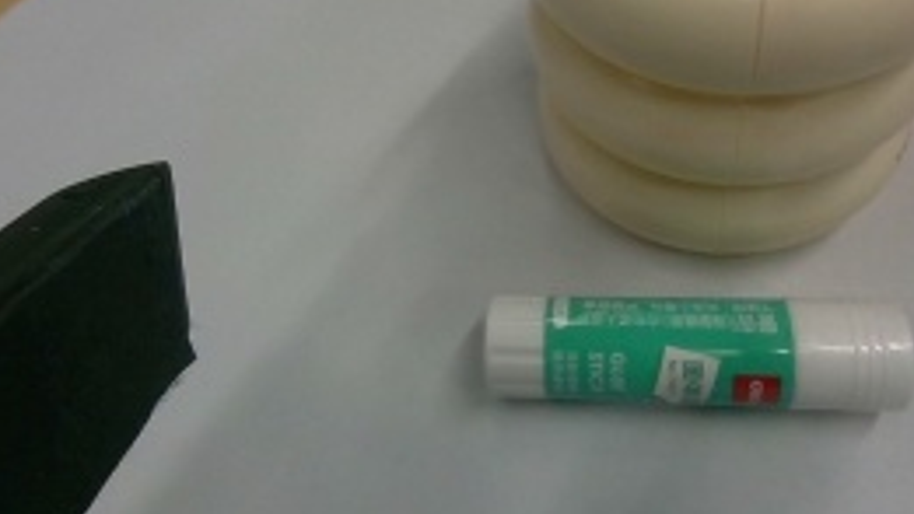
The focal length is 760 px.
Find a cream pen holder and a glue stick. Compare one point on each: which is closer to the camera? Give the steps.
Cream pen holder: at (737, 68), depth ≈ 14.8 cm
Glue stick: at (681, 351), depth ≈ 17.4 cm
Depths: 14.8 < 17.4
Answer: cream pen holder
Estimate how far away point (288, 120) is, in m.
0.266
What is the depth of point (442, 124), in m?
0.256
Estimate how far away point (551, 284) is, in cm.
21.5
